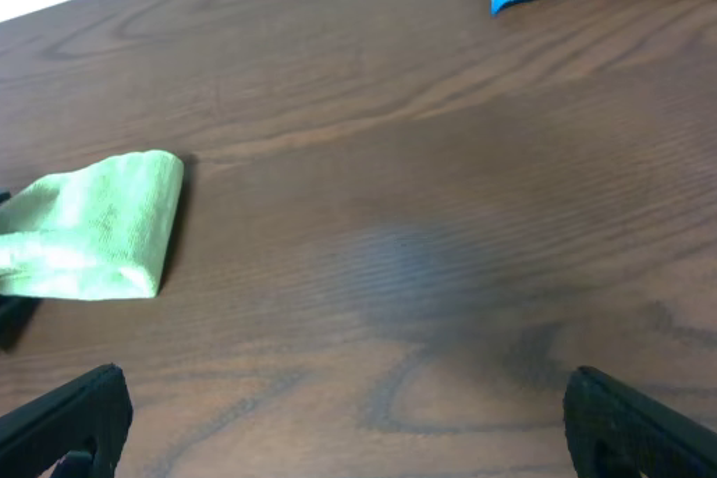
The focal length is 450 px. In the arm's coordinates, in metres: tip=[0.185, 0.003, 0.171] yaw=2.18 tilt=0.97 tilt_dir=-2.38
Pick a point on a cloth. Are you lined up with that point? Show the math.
Cloth: pixel (70, 243)
Where the gripper would land if lowered straight down: (413, 458)
Gap right in the image ≈ -0.224 m
Gap up in the image ≈ 0.134 m
Image right, in the arm's axes = (cos(yaw), sin(yaw)) = (cos(2.18), sin(2.18)) = (-0.572, 0.820)
Image up, in the arm's axes = (-sin(yaw), cos(yaw)) = (-0.820, -0.572)
Move = gap right · image right + gap up · image up = -0.224 · (-0.572, 0.820) + 0.134 · (-0.820, -0.572) = (0.018, -0.260) m
New position = tip + move = (0.185, 0.003) + (0.018, -0.260) = (0.203, -0.257) m
Distance to move = √(0.018² + (-0.260)²) = 0.261 m
Lined up (within 0.02 m)? 0.261 ≥ 0.02, so no
